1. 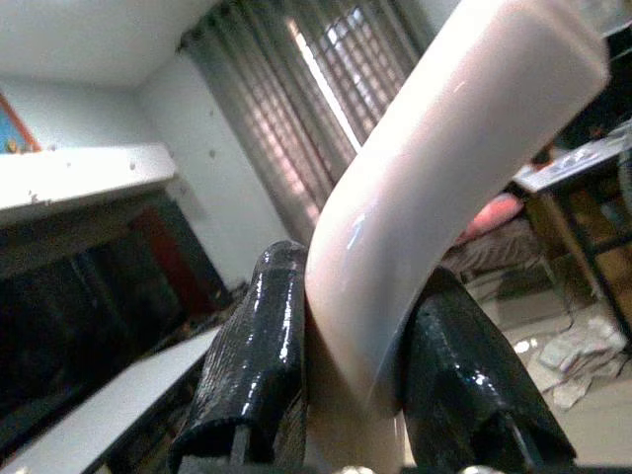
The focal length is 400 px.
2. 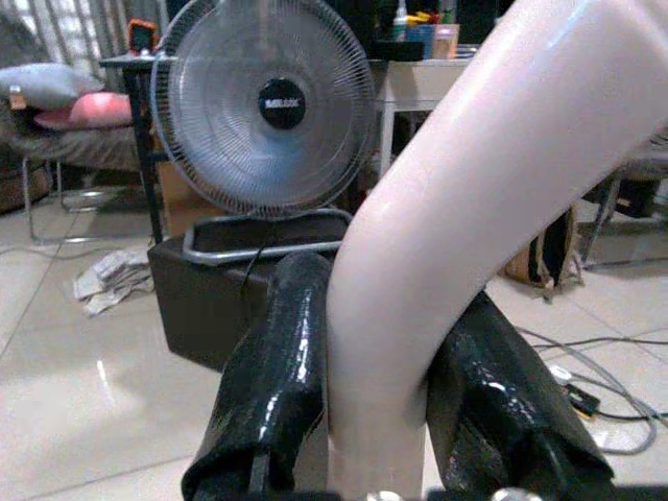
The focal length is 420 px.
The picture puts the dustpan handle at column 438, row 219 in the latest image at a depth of 6 cm.
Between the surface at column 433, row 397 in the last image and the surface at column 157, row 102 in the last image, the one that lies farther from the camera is the surface at column 157, row 102 in the last image.
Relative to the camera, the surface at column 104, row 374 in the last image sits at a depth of 99 cm.
